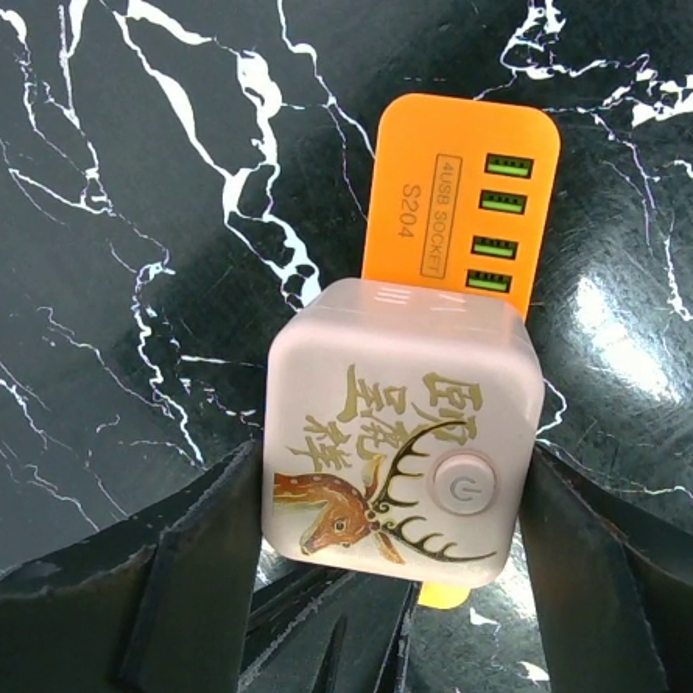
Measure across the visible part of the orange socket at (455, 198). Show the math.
Physical size: about 4.7 cm
Edges: (374, 182), (545, 216)
Apparent size = sqrt((545 - 374)^2 + (216 - 182)^2) = 174 px
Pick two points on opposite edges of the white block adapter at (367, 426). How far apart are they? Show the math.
Physical size: about 5.5 cm
Edges: (267, 412), (532, 450)
Apparent size = sqrt((532 - 267)^2 + (450 - 412)^2) = 268 px
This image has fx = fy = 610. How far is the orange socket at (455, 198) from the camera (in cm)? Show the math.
Depth = focal length * physical size / apparent size = 610 * 4.7 / 174 = 16.5 cm
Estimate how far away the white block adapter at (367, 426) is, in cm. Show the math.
Depth = focal length * physical size / apparent size = 610 * 5.5 / 268 = 12.5 cm
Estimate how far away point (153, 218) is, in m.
0.213
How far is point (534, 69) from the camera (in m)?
0.181
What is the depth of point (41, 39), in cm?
20.1
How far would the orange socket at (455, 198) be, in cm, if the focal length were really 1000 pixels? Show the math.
Depth = focal length * physical size / apparent size = 1000 * 4.7 / 174 = 27.0 cm
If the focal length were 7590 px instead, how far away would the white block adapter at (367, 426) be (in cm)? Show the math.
Depth = focal length * physical size / apparent size = 7590 * 5.5 / 268 = 155.8 cm
